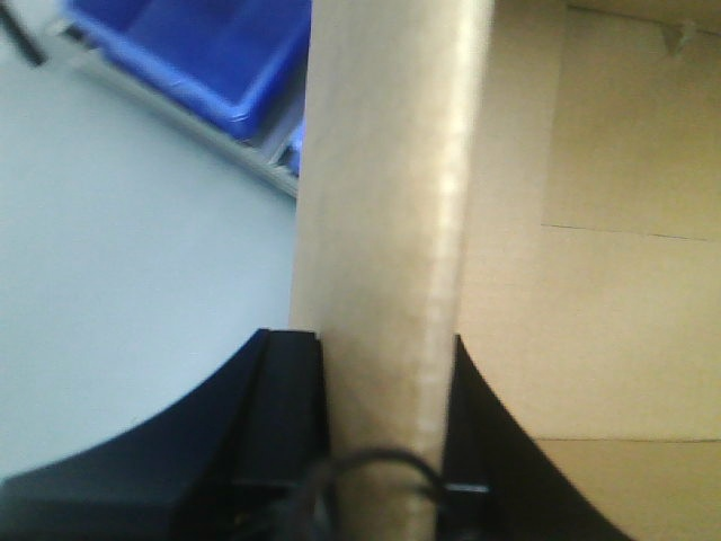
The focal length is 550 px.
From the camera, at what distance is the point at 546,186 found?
33.2cm

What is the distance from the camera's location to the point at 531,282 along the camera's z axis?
1.078 ft

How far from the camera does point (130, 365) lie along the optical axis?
1064mm

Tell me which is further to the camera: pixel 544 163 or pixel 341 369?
pixel 544 163

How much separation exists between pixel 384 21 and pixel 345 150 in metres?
0.029

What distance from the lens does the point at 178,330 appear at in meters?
1.073

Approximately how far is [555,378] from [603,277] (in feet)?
0.219

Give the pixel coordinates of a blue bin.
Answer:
(193, 58)

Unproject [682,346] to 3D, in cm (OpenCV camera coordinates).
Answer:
(20.8, 6.0, 34.7)

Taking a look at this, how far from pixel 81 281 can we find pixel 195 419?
1103 millimetres

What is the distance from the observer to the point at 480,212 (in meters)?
0.325

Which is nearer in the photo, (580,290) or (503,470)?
(503,470)

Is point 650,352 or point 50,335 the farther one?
point 50,335

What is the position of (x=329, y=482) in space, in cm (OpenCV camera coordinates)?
(-0.2, 3.4, 8.2)

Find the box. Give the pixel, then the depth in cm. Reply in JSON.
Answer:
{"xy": [563, 283], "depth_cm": 33.1}

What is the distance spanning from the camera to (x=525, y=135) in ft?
1.078

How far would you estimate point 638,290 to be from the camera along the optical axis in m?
0.342

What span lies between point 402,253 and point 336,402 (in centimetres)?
2.8

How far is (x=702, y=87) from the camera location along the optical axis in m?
0.343
